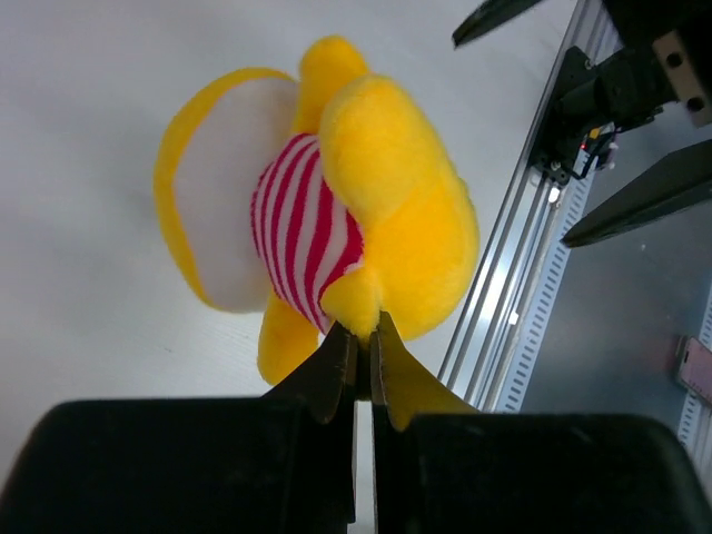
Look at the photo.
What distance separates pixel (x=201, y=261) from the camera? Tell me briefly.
In this image, the depth of pixel (x=201, y=261) is roughly 0.189 metres.
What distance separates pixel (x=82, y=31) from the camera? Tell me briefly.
In this image, the depth of pixel (x=82, y=31) is roughly 0.348 metres.
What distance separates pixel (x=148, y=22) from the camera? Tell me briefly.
In this image, the depth of pixel (x=148, y=22) is roughly 0.370 metres.
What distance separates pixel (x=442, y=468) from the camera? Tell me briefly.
In this image, the depth of pixel (x=442, y=468) is roughly 0.031 metres.
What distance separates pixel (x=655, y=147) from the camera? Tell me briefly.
In this image, the depth of pixel (x=655, y=147) is roughly 0.695 metres.
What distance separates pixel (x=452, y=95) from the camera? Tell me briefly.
In this image, the depth of pixel (x=452, y=95) is roughly 0.517 metres.
